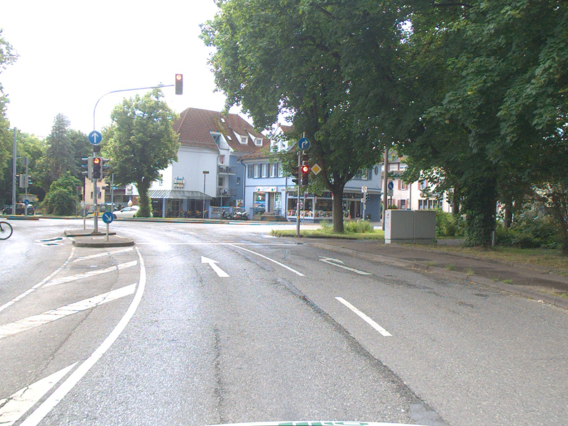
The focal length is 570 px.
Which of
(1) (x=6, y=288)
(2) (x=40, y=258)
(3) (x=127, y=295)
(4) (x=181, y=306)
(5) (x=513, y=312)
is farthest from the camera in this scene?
(2) (x=40, y=258)

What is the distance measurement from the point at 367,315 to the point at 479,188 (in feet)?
42.4

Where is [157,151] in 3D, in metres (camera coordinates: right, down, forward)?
(-11.06, -5.16, 50.44)

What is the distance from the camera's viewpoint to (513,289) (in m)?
10.3

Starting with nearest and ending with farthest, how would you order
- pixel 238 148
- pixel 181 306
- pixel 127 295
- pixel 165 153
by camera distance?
pixel 181 306 → pixel 127 295 → pixel 165 153 → pixel 238 148

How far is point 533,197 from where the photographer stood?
16.5 metres

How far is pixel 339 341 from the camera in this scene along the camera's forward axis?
262 inches

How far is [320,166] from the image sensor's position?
32736mm

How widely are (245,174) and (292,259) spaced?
188ft

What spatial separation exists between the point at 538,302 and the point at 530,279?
2414 mm

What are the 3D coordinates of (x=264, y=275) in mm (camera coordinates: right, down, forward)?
(-429, 1306, 12561)

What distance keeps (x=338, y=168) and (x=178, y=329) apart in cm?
2507

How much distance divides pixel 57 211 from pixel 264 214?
2241cm

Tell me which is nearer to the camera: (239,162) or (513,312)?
(513,312)

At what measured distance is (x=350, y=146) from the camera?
30.6m

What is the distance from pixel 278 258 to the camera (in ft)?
54.4

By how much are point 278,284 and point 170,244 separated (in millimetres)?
10898

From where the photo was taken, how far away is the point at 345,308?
8693 mm

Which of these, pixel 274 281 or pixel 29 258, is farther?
pixel 29 258

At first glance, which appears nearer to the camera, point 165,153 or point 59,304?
point 59,304

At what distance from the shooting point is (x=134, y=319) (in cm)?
778

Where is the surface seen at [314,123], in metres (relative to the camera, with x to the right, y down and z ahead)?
(1.68, -4.70, 31.58)

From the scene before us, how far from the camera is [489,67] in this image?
11845 millimetres
